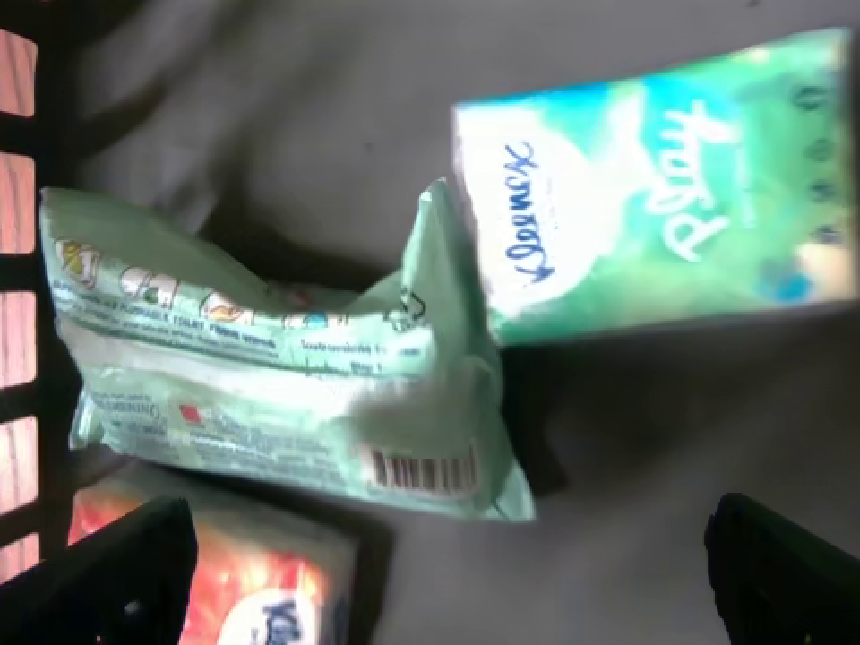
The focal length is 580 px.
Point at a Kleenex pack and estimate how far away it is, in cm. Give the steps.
Position in the image: (665, 189)
Endpoints: (469, 214), (851, 163)
Span in pixels = sqrt((851 - 469)**2 + (214 - 163)**2) = 385 px
Physical span ~ 7.6 cm
Distance = focal length * physical span / span in pixels = 580 * 7.6 / 385 = 11.4 cm
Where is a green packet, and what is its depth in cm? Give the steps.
Position in the image: (280, 387)
Endpoints: (73, 359), (496, 350)
Span in pixels = sqrt((496 - 73)**2 + (359 - 350)**2) = 423 px
Physical span ~ 10.1 cm
Distance = focal length * physical span / span in pixels = 580 * 10.1 / 423 = 13.8 cm
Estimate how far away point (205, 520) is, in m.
0.151
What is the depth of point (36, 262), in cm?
15.9
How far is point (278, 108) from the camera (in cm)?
15.9
